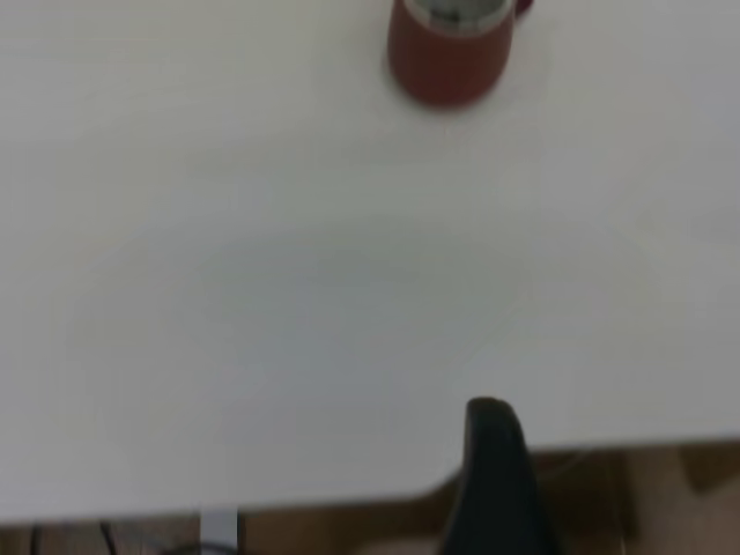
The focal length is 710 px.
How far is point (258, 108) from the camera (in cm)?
54.1
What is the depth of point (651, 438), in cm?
46.7
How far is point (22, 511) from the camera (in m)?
0.439
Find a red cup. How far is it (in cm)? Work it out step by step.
Pixel: (448, 57)
Endpoints: (389, 53), (508, 53)
Size in pixels = 508 − 389 = 119 px
Physical size ≈ 8.7 cm
Distance = focal length × physical size ÷ size in pixels = 710 × 8.7 ÷ 119 = 51.9 cm
